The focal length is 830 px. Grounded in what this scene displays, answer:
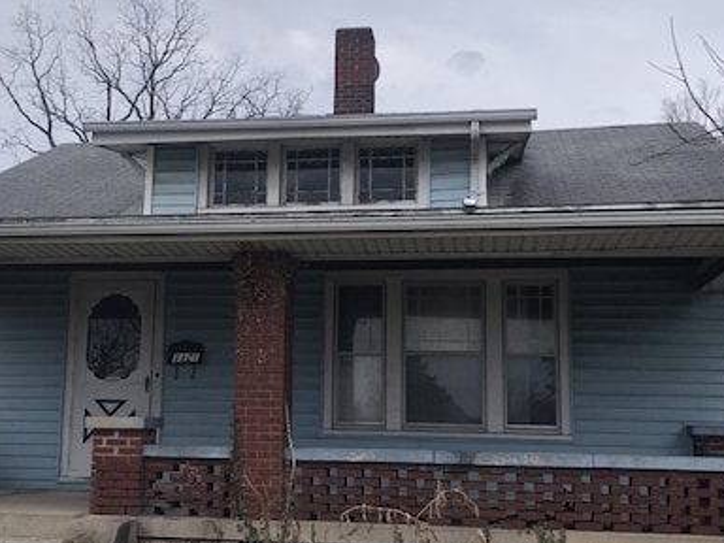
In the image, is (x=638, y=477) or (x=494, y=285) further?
(x=494, y=285)

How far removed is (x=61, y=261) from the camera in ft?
25.0

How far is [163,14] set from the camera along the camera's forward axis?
88.7 ft

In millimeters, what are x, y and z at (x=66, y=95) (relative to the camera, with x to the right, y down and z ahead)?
(-9443, -5643, 26115)

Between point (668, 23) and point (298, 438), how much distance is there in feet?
29.1

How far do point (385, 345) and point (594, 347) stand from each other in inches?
83.4

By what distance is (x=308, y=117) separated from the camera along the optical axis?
9122 millimetres

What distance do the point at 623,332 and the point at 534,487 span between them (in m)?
2.71

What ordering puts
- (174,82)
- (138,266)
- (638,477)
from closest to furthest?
(638,477), (138,266), (174,82)

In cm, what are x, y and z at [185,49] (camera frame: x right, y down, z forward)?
(-573, -718, 2682)

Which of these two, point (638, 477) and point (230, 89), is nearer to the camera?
point (638, 477)

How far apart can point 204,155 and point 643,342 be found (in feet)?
16.9

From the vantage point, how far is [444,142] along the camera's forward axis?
30.6 ft

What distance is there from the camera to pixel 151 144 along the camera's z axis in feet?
30.7

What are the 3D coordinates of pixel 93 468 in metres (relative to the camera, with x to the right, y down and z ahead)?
(-2.19, 1.60, 6.56)

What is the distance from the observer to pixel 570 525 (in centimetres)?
648

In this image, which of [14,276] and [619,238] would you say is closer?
[619,238]

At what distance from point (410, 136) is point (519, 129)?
117 cm

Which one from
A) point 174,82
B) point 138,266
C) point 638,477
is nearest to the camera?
point 638,477

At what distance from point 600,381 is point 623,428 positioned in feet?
1.68

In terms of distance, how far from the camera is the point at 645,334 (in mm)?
8678

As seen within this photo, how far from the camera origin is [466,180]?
9289 mm

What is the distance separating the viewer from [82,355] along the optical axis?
9160 mm
